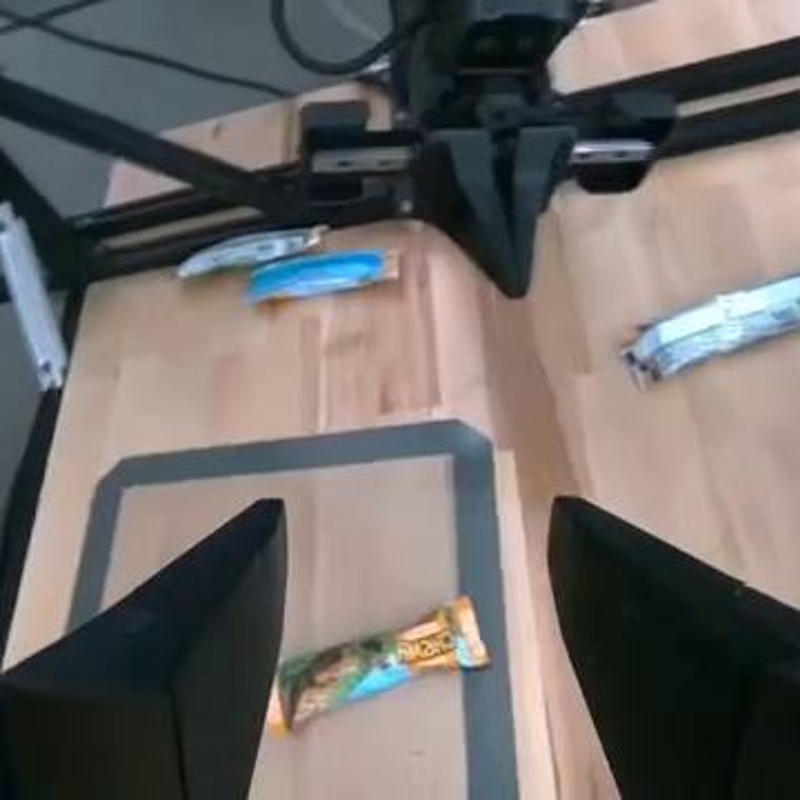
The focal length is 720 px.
### Along the approach direction, how far is the tan bar located at (374, 661) past the fingertips? Answer in cm. Just the number.
24

### Up or down in my own frame, to aim at the tan bar located at (374, 661)?
down

